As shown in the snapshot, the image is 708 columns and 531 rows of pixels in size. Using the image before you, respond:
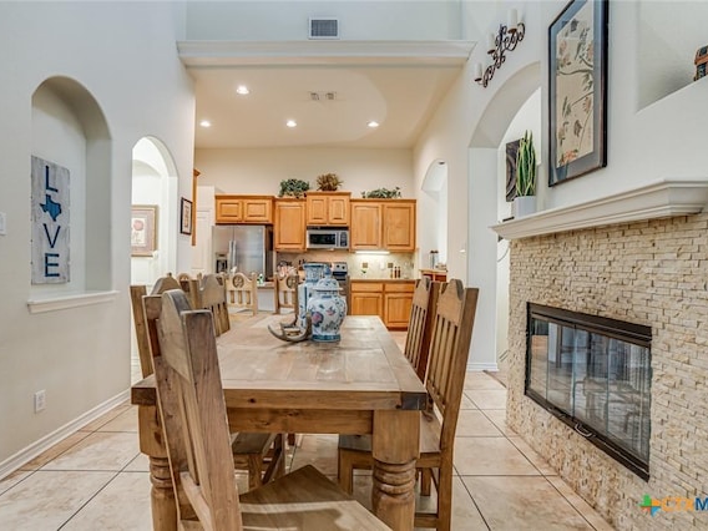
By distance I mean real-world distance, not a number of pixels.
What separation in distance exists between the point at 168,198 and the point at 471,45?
135 inches

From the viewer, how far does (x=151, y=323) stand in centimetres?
86

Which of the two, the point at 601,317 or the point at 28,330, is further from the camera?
the point at 28,330

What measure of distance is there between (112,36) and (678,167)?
11.7 feet

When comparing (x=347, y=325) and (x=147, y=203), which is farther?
(x=147, y=203)

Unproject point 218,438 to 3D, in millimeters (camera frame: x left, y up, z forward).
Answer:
(239, -304, 687)

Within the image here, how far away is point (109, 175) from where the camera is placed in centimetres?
291

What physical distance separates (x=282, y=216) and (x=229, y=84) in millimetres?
2532

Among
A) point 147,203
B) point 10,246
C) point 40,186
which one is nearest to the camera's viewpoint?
point 10,246

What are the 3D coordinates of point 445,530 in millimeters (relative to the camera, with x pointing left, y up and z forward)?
(-331, -961, 1432)

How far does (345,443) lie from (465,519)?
71 centimetres

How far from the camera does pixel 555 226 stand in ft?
6.59

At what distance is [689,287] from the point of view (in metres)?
1.33

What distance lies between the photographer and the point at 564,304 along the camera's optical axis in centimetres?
211

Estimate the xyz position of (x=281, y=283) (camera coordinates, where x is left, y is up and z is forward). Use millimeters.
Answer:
(731, -180, 3912)

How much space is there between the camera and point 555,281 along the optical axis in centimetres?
221

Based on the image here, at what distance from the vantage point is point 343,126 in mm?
5982

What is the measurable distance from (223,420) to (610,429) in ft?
5.92

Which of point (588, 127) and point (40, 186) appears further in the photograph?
point (40, 186)

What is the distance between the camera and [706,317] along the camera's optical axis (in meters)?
1.27

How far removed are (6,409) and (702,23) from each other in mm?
3706

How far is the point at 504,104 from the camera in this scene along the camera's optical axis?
3.44 m

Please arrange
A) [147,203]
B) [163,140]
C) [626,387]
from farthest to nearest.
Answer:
1. [147,203]
2. [163,140]
3. [626,387]
